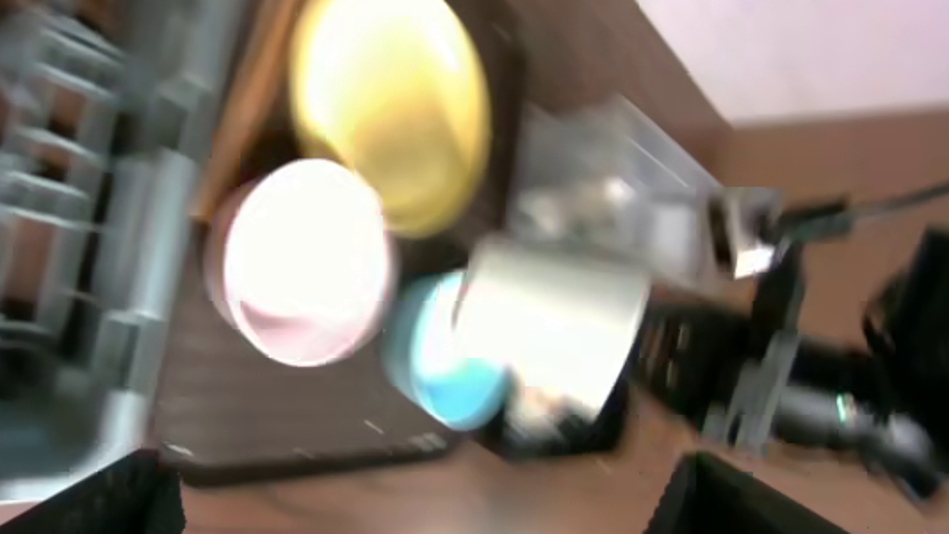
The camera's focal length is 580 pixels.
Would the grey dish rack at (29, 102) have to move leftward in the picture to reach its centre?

No

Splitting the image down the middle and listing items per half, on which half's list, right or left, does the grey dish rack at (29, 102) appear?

Left

